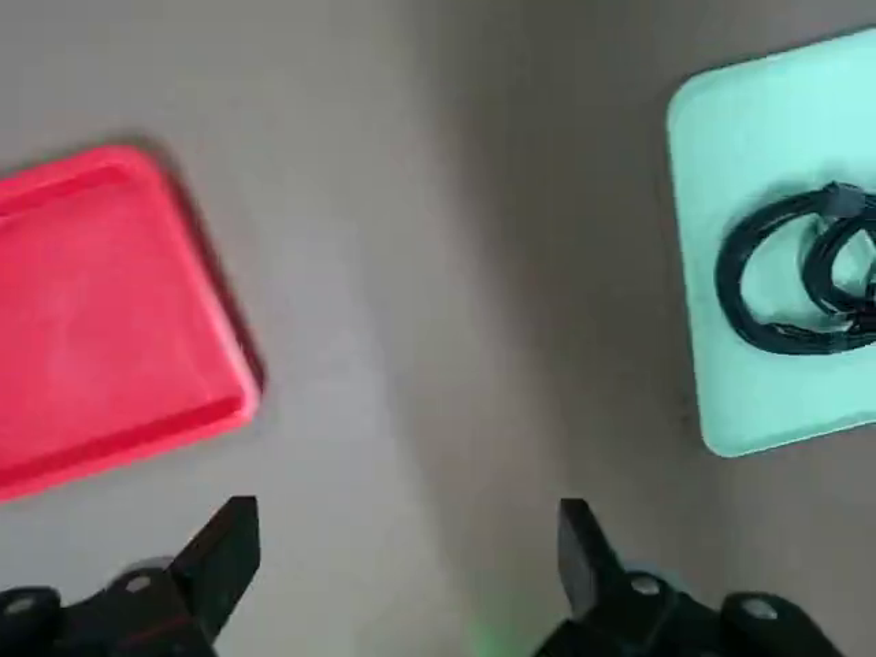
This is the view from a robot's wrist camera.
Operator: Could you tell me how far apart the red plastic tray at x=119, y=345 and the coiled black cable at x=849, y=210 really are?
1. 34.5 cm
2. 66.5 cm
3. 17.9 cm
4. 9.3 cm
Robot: 2. 66.5 cm
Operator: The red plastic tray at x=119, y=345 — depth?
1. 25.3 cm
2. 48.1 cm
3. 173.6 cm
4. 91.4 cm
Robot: 2. 48.1 cm
